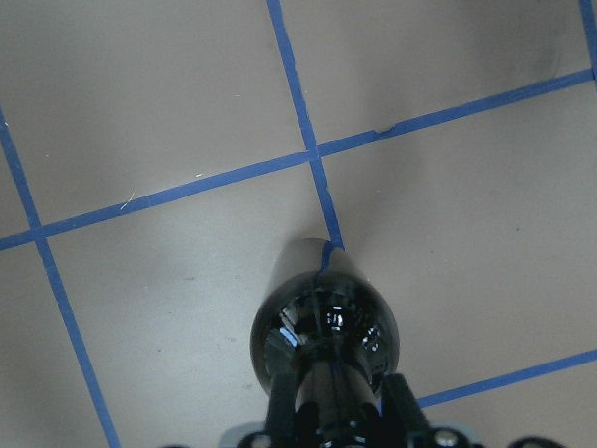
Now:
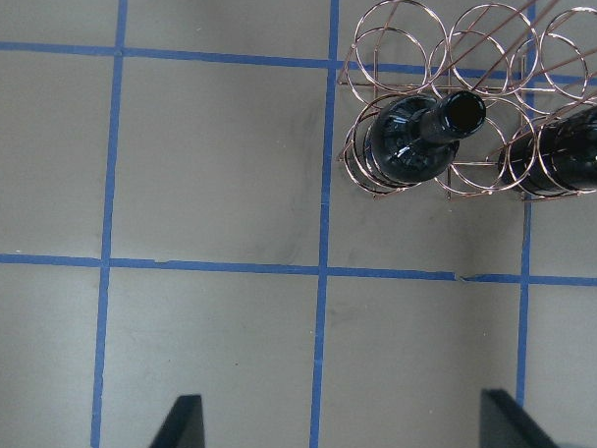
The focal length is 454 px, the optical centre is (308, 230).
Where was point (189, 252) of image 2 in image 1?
[416, 105]
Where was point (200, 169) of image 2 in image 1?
out of view
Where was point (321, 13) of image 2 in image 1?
out of view
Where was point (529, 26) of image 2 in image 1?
out of view
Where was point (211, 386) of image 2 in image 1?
[493, 266]
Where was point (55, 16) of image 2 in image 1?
out of view
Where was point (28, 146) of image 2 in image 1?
[160, 31]
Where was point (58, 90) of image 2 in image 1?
out of view
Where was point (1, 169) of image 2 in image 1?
[137, 74]
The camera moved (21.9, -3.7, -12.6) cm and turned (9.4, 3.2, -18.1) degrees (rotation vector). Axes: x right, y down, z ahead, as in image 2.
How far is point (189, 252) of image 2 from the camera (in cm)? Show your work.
Same point in image 1: (416, 105)
Lens distortion: small
Corrected for the turn = (416, 105) rotated by (-9.4, -3.2, 18.1) degrees = (408, 216)
Disparity in x = 408 - 189 = 219 px
Pixels from centre = 408 - 308 = 100 px
Depth = (focal length * move right - pixels from centre * move ahead) / disparity = (454 * 21.9 - 100 * (-12.6)) / 219 = (9942.6 - (-1260)) / 219 = 11202.6 / 219 = 51.2 cm
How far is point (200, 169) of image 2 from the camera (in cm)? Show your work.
Same point in image 1: out of view, so can't triangulate
Depth by eye: about 51.4 cm
